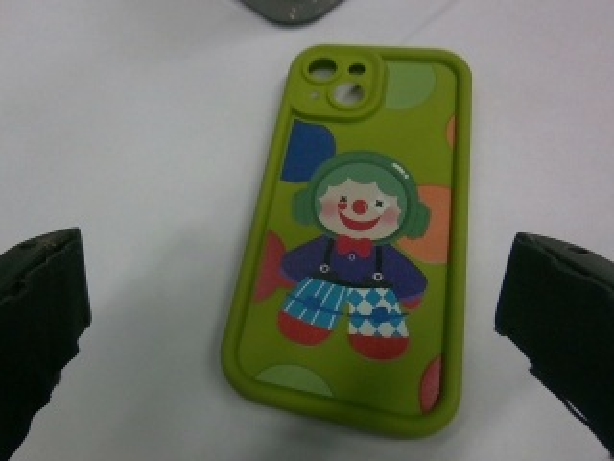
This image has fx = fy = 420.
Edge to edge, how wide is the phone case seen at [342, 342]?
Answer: 7.4 centimeters.
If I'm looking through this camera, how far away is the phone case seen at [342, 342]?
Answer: 13.4 centimeters.
